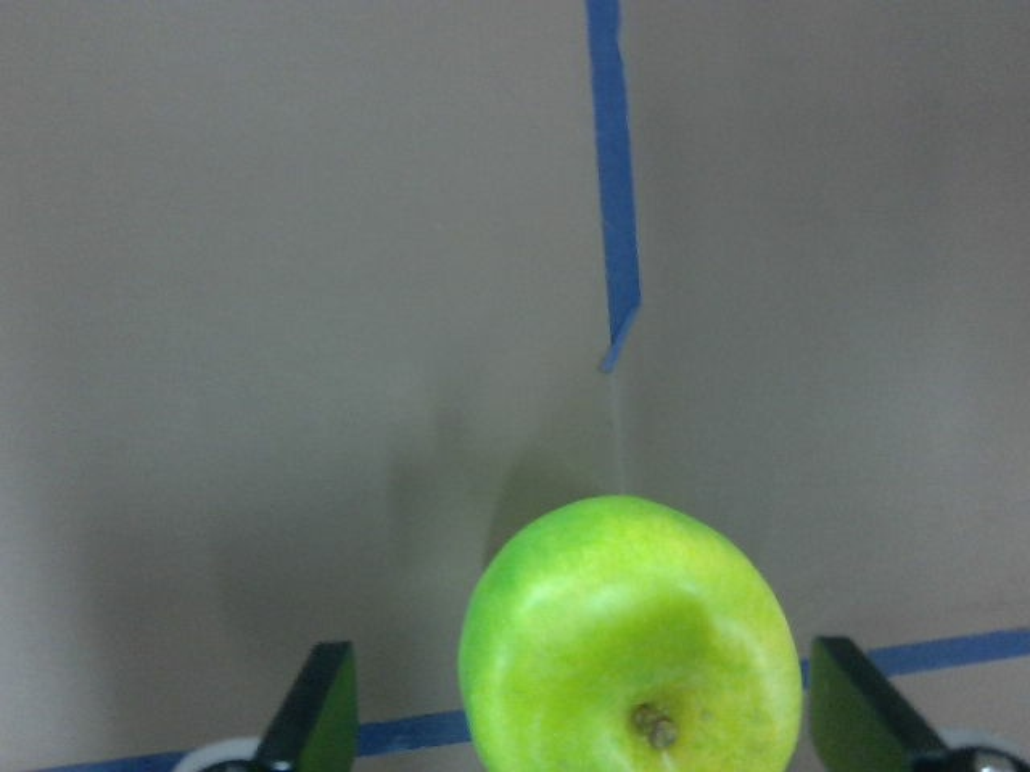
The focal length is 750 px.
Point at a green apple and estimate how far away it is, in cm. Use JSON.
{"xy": [628, 644], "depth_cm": 15.2}
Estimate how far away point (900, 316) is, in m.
0.22
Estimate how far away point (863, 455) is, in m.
0.22
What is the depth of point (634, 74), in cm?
20.9
